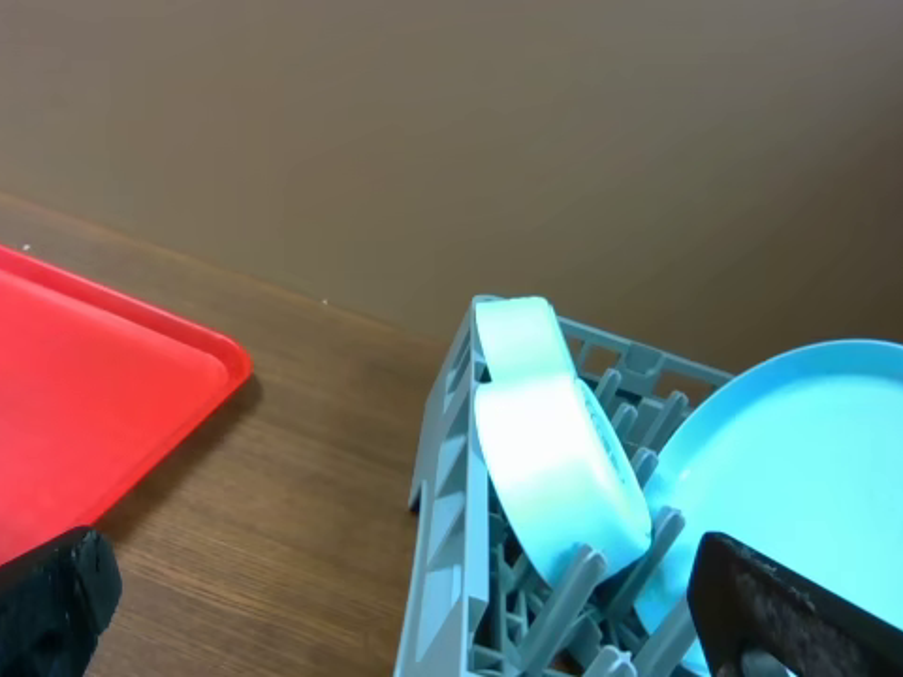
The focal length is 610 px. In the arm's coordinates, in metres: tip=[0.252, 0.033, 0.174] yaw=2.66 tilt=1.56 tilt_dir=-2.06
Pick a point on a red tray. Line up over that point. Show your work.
Red tray: pixel (4, 384)
Going straight down, the gripper lands: below the picture
Offset right in the picture ~ -0.202 m
Offset up in the picture ~ 0.258 m
Picture right, in the arm's axes = (cos(yaw), sin(yaw)) = (cos(2.66), sin(2.66)) = (-0.886, 0.463)
Picture up, in the arm's axes = (-sin(yaw), cos(yaw)) = (-0.463, -0.886)
Move = offset right * picture right + offset up * picture up = -0.202 * (-0.886, 0.463) + 0.258 * (-0.463, -0.886) = (0.060, -0.322) m
Goal = tip + move = (0.252, 0.033) + (0.060, -0.322) = (0.312, -0.289) m
Distance to move = sqrt(0.060**2 + (-0.322)**2) = 0.328 m
Lined up already (within 0.02 m)? 0.328 >= 0.02, so no
